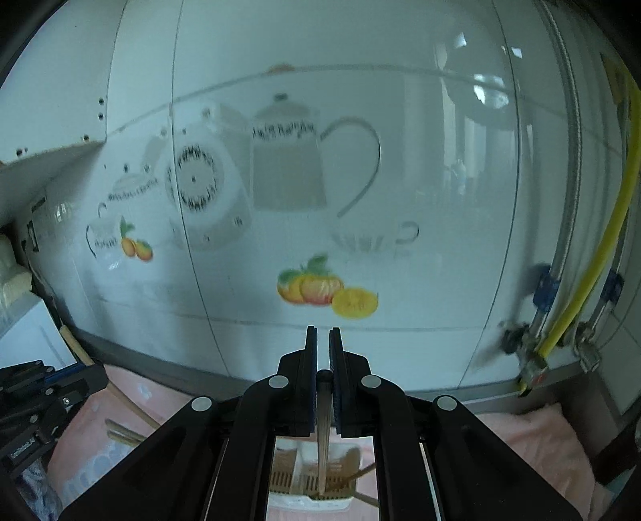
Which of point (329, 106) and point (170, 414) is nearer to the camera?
point (329, 106)

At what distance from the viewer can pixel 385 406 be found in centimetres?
6.8

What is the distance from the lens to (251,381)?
322mm

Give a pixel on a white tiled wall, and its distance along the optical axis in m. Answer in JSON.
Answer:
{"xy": [321, 200], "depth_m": 0.201}

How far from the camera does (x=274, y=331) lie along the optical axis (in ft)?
0.892

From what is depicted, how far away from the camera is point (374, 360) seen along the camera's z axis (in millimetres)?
272

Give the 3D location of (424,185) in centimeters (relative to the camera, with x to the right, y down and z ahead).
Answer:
(8.6, -7.2, 18.2)

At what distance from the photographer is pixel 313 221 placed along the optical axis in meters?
0.210

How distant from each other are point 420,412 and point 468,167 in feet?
0.628

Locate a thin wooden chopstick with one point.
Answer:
[323,441]

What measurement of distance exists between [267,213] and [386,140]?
0.120 metres

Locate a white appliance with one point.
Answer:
[24,337]

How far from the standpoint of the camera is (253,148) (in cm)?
18.7

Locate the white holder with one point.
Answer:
(313, 487)

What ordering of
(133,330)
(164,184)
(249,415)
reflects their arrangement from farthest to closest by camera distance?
(133,330)
(164,184)
(249,415)

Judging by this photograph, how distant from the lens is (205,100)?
168 mm

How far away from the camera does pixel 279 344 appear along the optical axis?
28.1cm

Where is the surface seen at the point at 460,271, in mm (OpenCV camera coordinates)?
(135, -2, 209)

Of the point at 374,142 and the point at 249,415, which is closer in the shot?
the point at 249,415

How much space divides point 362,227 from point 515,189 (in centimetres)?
15.6

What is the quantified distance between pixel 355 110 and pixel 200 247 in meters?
0.198
